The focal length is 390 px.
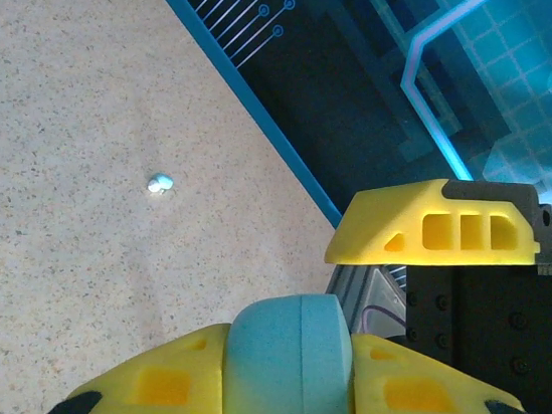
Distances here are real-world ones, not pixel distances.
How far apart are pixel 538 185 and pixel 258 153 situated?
0.422m

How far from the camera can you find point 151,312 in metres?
0.352

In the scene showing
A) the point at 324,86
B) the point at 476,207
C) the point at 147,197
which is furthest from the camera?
the point at 324,86

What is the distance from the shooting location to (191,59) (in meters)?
0.561

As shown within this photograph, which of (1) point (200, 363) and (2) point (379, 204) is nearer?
(1) point (200, 363)

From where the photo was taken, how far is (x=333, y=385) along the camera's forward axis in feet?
0.220

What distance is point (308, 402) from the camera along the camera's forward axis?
0.066 metres

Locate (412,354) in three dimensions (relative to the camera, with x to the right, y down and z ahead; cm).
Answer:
(2.7, 2.9, 7.6)

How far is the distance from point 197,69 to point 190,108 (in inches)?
3.24

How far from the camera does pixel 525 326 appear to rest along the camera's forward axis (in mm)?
137

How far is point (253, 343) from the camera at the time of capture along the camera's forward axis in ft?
0.242

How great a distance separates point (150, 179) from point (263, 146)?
0.231 metres

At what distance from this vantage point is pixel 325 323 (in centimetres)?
7.6

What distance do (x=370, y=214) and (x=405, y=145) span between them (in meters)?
0.538

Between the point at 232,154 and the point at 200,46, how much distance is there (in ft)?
0.629

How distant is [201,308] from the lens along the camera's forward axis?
0.391 metres

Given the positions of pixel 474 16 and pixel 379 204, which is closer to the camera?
pixel 379 204

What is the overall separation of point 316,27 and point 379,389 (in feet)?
1.972

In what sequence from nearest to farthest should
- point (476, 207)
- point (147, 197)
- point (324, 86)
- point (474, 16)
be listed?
point (476, 207), point (147, 197), point (474, 16), point (324, 86)

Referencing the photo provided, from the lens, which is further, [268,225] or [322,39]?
[322,39]

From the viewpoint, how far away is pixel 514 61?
513 mm

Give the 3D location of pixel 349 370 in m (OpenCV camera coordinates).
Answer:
(0.013, 0.030, 0.070)

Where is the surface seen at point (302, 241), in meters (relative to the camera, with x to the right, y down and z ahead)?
(0.038, 0.051, 0.572)
